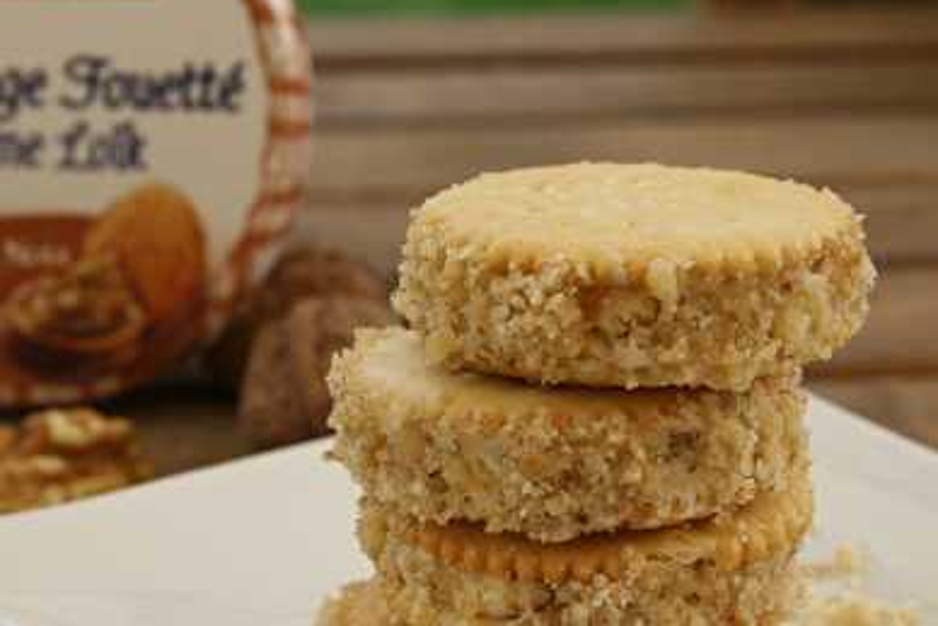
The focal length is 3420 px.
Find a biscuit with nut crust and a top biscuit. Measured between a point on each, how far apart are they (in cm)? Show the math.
Biscuit with nut crust: at (552, 445), depth ≈ 37.4 cm
Top biscuit: at (632, 274), depth ≈ 36.9 cm
Difference across the image ≈ 2.0 cm
Depth difference = 37.4 − 36.9 = 0.5 cm
Total distance = √(difference across the image² + depth difference²) = √(2.0² + 0.5²) = 2.1 cm
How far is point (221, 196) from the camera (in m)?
0.530
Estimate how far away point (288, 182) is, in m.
0.531
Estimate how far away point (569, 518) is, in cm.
37.8
